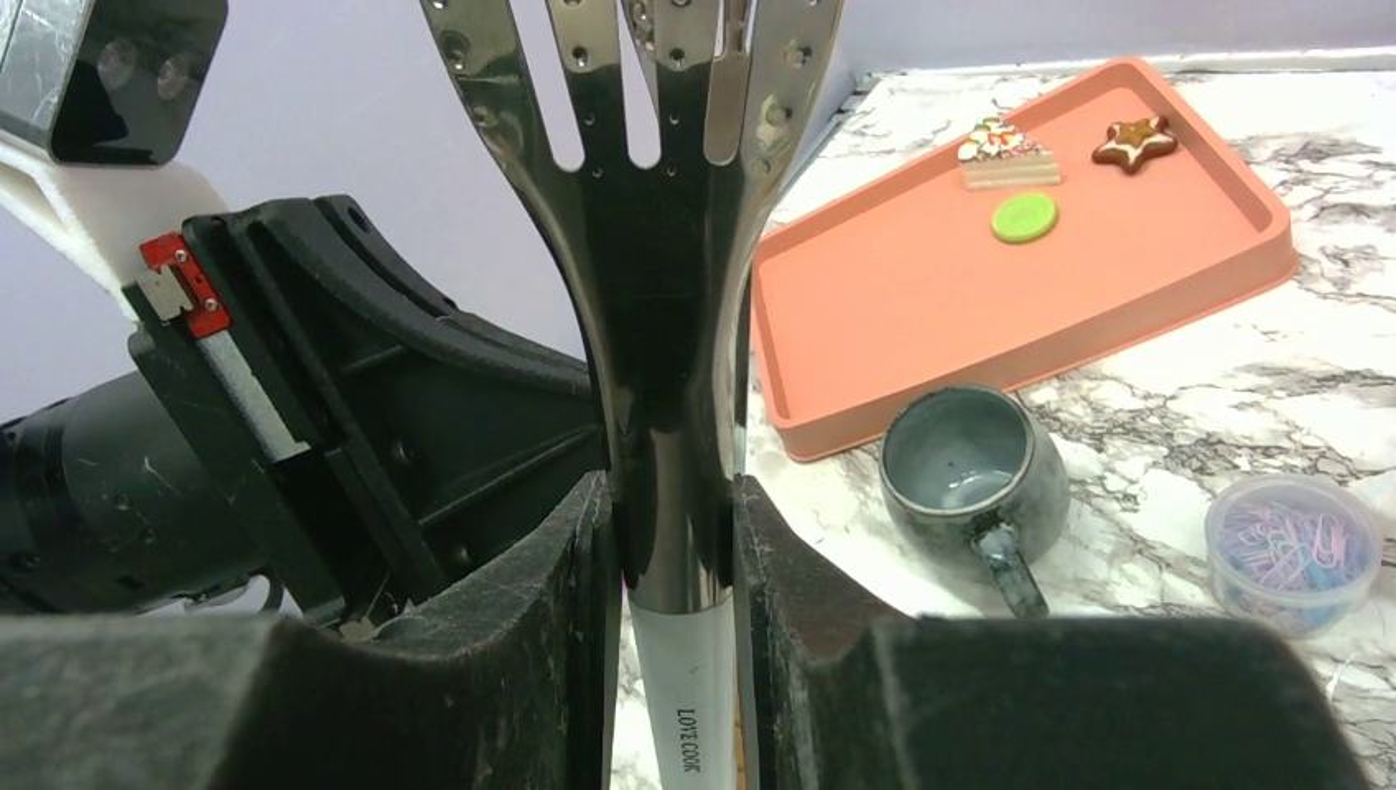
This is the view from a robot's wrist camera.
- When the grey-blue mug is dragged toward the photo's centre, which side of it leads, left or right?
1: left
2: right
- 1
- If I push the grey-blue mug from its left side, will it move away from the centre or toward the centre of the photo?
1: toward the centre
2: away from the centre
- 2
- If the gripper always grabs whichever remaining object is closest to the camera, would it grab the grey-blue mug earlier than the green round cookie located at (1024,218)?
1: no
2: yes
- 2
- Would shoving the star cookie located at (1141,140) rightward bring it closer to the middle of the picture?
1: yes
2: no
- 2
